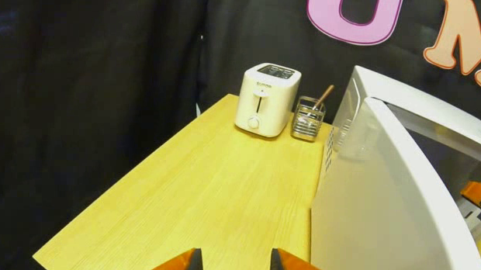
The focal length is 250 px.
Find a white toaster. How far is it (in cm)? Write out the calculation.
Position in the image: (267, 98)
Endpoints: (240, 92), (291, 107)
Apparent span = sqrt((291 - 240)**2 + (107 - 92)**2) = 53 px
Real span ~ 12.5 cm
Distance = focal length * real span / apparent span = 250 * 12.5 / 53 = 59.0 cm
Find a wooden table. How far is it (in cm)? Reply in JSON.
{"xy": [202, 211], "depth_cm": 36.7}
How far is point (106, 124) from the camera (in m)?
0.54
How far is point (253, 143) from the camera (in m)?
0.57
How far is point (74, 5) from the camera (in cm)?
32.5
